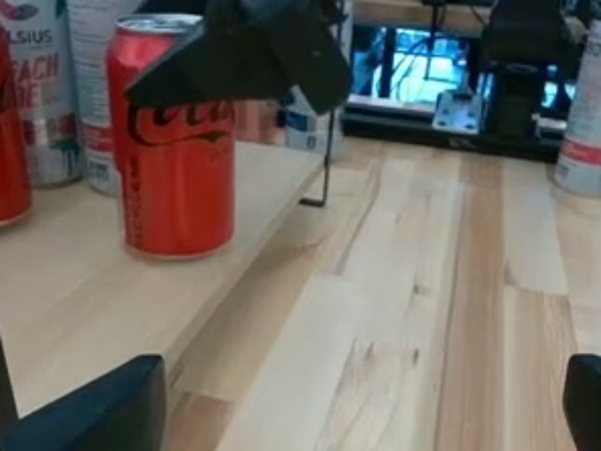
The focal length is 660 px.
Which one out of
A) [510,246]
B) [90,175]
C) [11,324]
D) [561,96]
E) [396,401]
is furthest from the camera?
[561,96]

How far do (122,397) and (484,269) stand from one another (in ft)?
1.383

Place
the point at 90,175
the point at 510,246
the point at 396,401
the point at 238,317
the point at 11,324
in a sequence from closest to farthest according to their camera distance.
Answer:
the point at 11,324 < the point at 396,401 < the point at 238,317 < the point at 90,175 < the point at 510,246

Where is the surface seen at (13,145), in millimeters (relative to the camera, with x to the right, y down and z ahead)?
(-167, -46, 386)

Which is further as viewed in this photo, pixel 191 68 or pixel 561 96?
pixel 561 96

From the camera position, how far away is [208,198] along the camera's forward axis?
36.2cm

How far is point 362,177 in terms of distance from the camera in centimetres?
63.3

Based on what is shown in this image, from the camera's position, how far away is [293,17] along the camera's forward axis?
0.839ft

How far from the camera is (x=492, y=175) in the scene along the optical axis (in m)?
0.664

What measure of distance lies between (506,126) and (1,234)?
0.522 metres

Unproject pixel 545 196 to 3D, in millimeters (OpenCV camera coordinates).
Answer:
(231, -27, 620)

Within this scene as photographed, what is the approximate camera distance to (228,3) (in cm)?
26.8

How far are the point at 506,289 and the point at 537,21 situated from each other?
1.030 feet

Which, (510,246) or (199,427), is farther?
(510,246)

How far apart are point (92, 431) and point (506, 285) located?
42.0 centimetres

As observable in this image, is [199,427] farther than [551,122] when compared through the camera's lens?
No

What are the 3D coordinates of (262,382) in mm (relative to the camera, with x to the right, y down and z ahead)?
(-20, 84, 344)

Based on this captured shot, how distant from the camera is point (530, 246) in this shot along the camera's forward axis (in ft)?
1.702

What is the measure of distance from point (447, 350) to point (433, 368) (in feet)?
0.074

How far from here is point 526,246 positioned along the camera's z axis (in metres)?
0.518

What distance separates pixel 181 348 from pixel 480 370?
0.170m

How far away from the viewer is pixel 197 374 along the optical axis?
348 millimetres

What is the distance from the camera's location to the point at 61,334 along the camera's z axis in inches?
11.70
